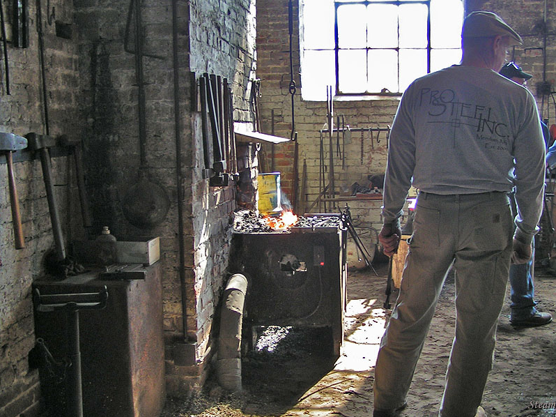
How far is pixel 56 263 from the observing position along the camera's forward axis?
122 inches

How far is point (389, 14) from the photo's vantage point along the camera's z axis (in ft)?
25.1

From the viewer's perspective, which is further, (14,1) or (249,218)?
(249,218)

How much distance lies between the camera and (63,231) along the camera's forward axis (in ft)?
10.8

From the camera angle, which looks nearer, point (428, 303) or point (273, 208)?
point (428, 303)

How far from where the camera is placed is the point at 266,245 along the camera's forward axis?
4.35 m

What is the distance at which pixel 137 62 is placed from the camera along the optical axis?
3.36 metres

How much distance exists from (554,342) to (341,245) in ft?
5.86

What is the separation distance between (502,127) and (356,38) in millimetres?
5330

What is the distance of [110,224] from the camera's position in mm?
3511

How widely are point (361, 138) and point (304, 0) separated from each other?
2.04m

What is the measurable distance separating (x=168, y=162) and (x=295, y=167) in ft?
14.1

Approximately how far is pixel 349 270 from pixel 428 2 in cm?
375

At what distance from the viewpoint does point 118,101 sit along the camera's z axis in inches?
135

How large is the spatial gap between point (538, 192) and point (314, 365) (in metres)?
2.19

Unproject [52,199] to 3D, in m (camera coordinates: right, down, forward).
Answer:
(-1.15, -0.04, 2.92)

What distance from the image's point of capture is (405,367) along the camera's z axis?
116 inches

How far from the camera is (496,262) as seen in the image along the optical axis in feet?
8.96

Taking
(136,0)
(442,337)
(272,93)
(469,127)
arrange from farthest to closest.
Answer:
(272,93) > (442,337) > (136,0) > (469,127)

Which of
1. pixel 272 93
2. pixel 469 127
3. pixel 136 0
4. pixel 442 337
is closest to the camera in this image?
pixel 469 127

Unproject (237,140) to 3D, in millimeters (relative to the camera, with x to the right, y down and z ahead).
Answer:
(-336, -559, 4688)

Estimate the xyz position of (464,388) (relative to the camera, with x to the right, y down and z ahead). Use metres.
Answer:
(0.94, 0.90, 2.86)

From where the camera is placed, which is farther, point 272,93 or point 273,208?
point 272,93
